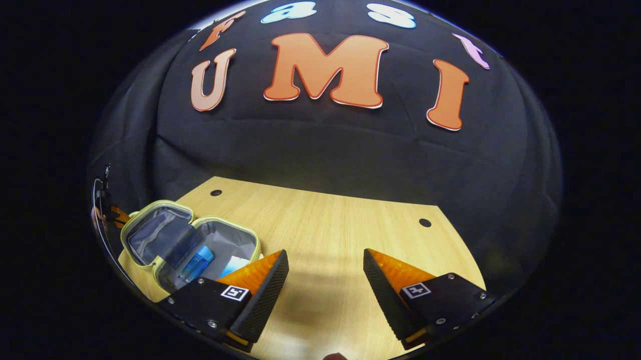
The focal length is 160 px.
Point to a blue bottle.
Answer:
(196, 263)

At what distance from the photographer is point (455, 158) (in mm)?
443

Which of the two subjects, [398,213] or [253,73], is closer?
[253,73]

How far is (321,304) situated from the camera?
0.24 meters

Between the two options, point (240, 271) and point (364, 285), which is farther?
point (364, 285)

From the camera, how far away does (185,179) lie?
0.66 meters

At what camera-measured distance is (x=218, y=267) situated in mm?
272

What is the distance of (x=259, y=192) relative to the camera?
0.60 meters

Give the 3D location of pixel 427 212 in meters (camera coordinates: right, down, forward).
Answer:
(0.432, 0.127, 0.566)

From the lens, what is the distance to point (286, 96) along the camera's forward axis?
41.7 cm

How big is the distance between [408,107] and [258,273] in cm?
54.0

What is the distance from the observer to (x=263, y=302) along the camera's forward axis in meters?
0.07

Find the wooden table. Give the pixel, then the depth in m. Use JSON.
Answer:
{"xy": [325, 220], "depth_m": 0.497}

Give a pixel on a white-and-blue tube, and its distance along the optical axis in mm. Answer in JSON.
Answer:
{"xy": [234, 264], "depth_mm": 289}

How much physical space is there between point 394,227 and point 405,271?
1.414ft

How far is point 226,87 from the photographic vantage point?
0.40 meters

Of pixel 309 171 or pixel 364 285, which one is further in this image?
pixel 309 171

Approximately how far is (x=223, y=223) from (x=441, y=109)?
0.73m

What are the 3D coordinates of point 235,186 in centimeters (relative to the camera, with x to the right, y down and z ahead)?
(-38.0, 0.5, 62.4)

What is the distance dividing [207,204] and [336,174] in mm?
500

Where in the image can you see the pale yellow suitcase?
(150,222)
